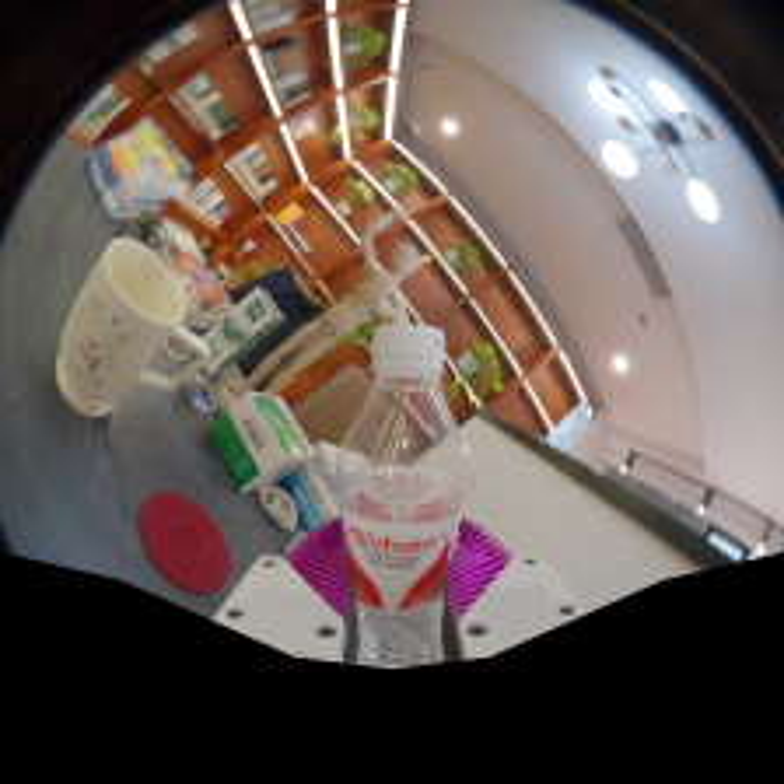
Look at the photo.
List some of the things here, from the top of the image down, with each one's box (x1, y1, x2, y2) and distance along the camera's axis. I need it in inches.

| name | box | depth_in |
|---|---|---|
| wooden bookshelf | [94, 0, 581, 434] | 87.6 |
| green potted plant | [378, 161, 420, 196] | 79.2 |
| green potted plant | [336, 178, 374, 217] | 81.1 |
| wooden mannequin | [217, 210, 430, 410] | 14.2 |
| book | [284, 224, 312, 256] | 86.6 |
| green potted plant | [444, 238, 480, 273] | 84.6 |
| green potted plant | [245, 259, 270, 280] | 86.3 |
| green white box | [203, 287, 284, 374] | 14.3 |
| green potted plant | [448, 343, 504, 399] | 85.4 |
| green white box | [210, 392, 315, 494] | 11.2 |
| red round coaster | [140, 490, 231, 595] | 6.7 |

